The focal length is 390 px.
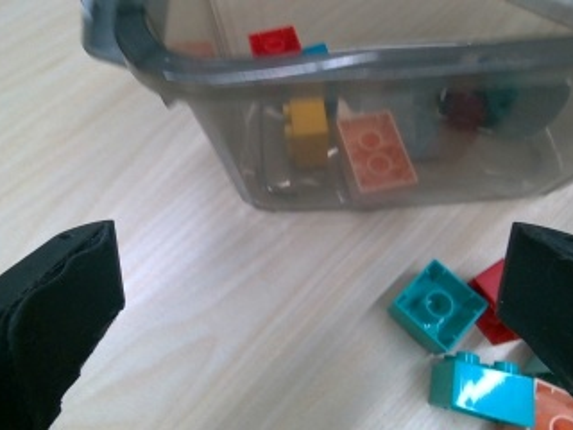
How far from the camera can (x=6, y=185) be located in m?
0.250

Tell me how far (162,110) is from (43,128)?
8.6 cm

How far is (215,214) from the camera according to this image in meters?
0.234

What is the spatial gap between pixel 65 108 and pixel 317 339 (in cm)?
23.8

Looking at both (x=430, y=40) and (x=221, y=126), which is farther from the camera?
(x=430, y=40)

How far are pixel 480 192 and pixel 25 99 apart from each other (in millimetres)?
316

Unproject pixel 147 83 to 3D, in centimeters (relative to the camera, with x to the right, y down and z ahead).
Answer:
(-4.2, -4.0, 11.6)

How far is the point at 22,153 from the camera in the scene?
261mm

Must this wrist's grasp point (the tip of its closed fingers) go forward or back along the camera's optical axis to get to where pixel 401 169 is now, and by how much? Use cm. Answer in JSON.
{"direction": "forward", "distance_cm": 6.6}

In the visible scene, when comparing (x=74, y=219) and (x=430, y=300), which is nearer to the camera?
(x=430, y=300)

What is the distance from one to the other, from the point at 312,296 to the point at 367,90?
129mm

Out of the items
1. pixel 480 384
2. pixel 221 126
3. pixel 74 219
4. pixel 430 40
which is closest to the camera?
pixel 221 126

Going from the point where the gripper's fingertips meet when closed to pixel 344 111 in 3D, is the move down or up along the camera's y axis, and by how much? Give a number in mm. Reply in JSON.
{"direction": "up", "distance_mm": 43}

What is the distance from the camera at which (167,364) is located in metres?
0.200

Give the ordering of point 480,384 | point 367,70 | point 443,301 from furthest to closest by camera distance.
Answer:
1. point 443,301
2. point 480,384
3. point 367,70

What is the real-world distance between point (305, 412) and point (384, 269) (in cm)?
8.4

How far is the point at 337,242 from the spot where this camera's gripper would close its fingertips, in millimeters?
113

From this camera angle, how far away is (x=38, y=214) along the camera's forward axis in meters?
0.239

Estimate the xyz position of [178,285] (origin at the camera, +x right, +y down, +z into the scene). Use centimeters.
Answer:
(-6.1, 4.0, 21.7)

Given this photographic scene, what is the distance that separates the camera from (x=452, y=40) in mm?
285

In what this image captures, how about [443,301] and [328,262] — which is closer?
[443,301]

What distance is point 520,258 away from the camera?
3.33 inches

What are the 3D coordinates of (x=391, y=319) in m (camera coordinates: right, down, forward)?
(0.055, 0.055, 0.205)

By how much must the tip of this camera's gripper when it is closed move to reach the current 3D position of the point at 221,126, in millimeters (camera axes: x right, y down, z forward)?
(-30, -40, 28)

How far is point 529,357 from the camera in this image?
194mm

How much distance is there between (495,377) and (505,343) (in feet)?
0.137

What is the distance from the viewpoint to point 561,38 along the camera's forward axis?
10.9 cm
